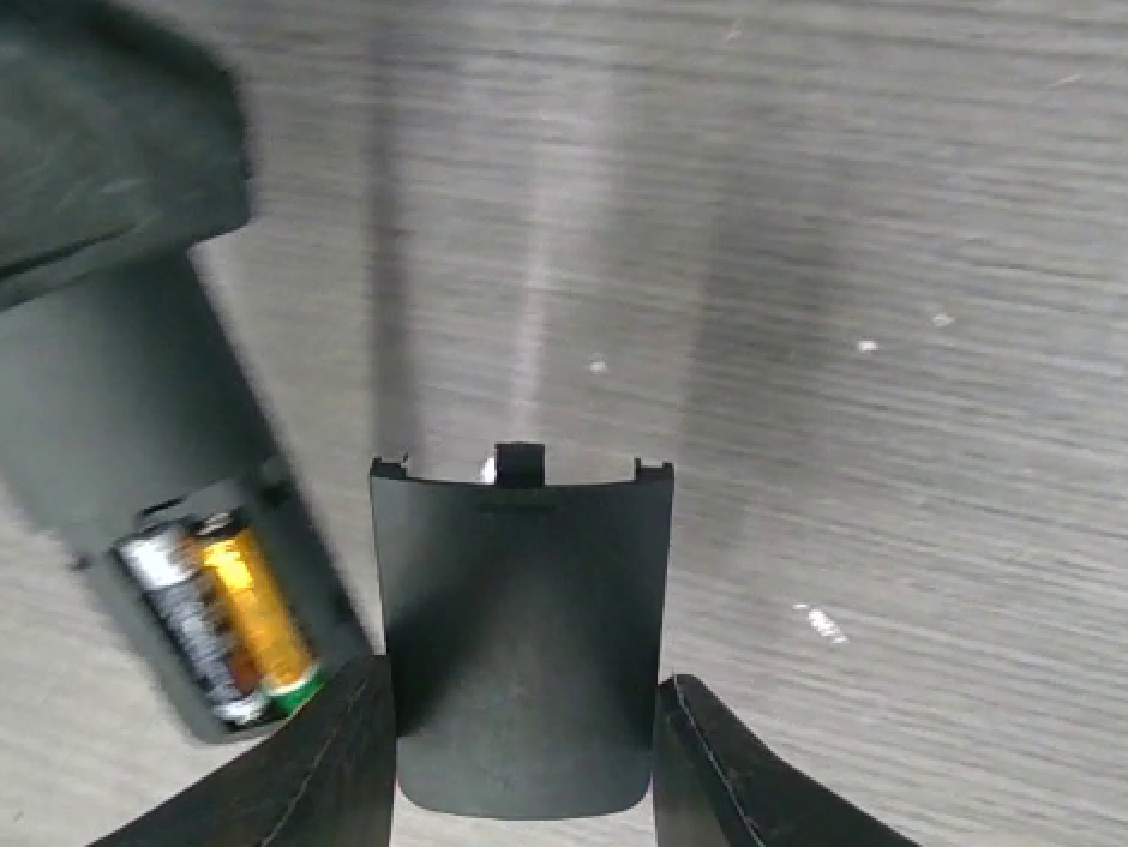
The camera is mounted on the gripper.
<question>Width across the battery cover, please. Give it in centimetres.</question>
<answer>3.7 cm</answer>
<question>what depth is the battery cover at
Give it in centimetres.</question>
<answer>13.6 cm</answer>
